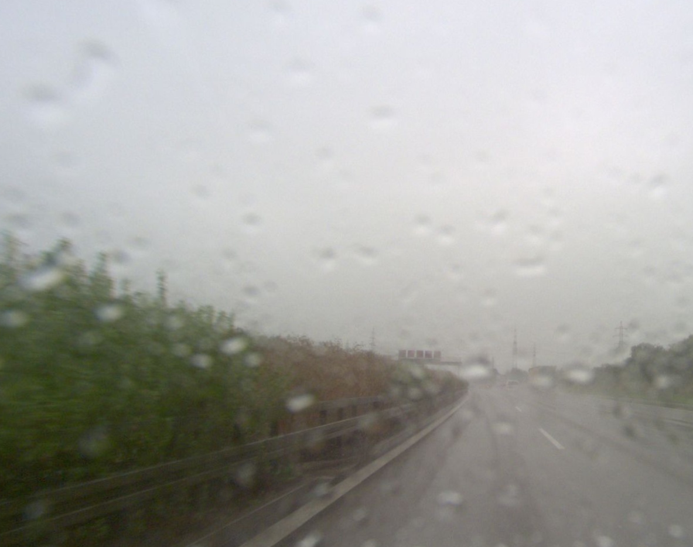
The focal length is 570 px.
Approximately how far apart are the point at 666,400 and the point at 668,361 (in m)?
15.0

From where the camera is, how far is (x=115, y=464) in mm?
5374

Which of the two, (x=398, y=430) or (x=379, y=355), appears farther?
(x=379, y=355)

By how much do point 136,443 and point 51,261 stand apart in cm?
166

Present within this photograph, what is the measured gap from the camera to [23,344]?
173 inches

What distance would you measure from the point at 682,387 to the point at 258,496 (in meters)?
48.2

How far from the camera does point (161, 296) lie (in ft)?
21.3

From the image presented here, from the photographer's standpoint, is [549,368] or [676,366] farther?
[549,368]

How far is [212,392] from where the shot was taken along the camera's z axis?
274 inches

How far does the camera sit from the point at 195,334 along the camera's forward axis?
6772mm

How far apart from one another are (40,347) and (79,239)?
50.4 inches

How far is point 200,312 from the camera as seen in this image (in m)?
7.30

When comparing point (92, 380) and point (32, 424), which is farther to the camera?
point (92, 380)

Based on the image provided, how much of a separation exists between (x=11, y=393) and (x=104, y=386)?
676 mm

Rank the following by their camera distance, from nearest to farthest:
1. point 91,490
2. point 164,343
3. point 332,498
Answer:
point 91,490
point 164,343
point 332,498

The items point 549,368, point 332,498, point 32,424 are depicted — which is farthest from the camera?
point 549,368

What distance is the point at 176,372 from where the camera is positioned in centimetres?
585

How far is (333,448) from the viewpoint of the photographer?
1219 cm

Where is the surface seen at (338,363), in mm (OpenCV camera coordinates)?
(-83, 2130, 13650)

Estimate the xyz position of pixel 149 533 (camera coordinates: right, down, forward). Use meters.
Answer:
(-1.67, 2.28, 5.25)

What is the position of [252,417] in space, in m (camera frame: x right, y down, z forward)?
(-1.15, 1.89, 7.76)

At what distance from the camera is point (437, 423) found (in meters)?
20.9

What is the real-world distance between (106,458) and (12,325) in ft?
5.19
